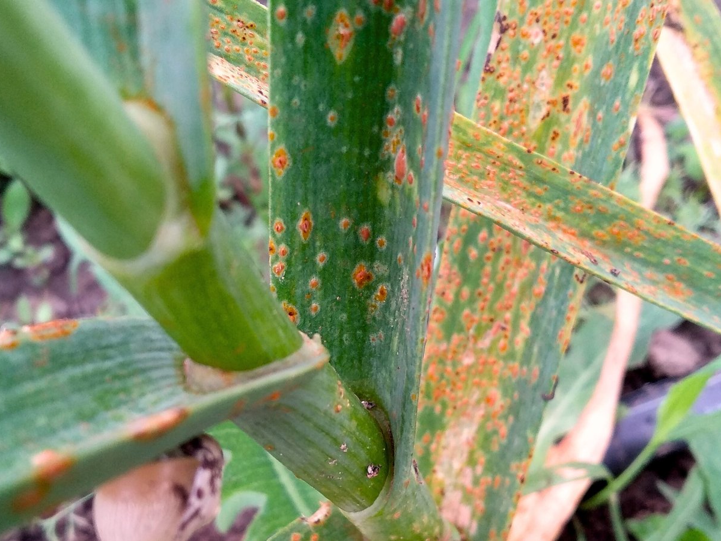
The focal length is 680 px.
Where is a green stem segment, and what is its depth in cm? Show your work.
Position in the image: (324, 439)
Opposite edges: (266, 400), (384, 485)
Apparent span = √((384 − 266)² + (485 − 400)²) = 145 px
Real span ≈ 1.4 cm
Distance from the camera = focal length × real span / apparent span = 680 × 1.4 / 145 = 6.6 cm
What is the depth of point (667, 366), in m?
0.20
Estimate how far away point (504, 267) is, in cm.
11.4
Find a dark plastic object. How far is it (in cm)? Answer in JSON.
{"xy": [648, 413], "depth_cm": 18.5}
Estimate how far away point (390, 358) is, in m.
0.07
